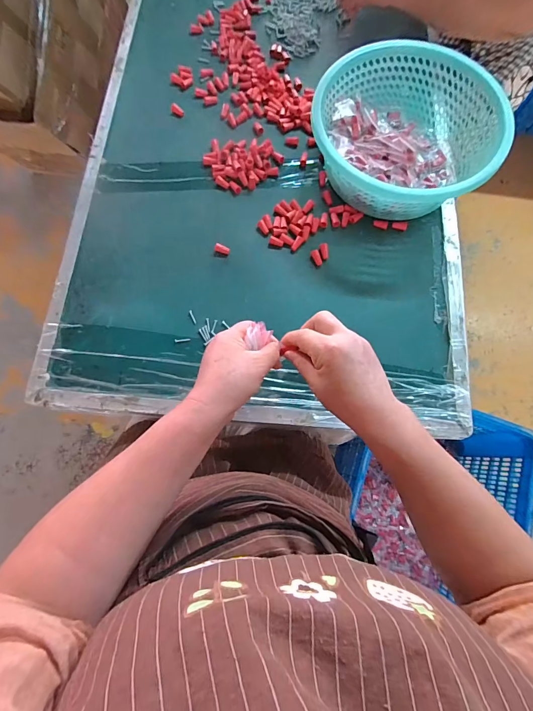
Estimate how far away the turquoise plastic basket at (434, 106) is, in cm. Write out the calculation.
Edges: (311, 129), (514, 129)
Real span: about 31.3 cm
Span in pixels = 514 - 311 = 203 px
Focal length: about 350 px
Depth = focal length * real span / span in pixels = 350 * 31.3 / 203 = 54.0 cm
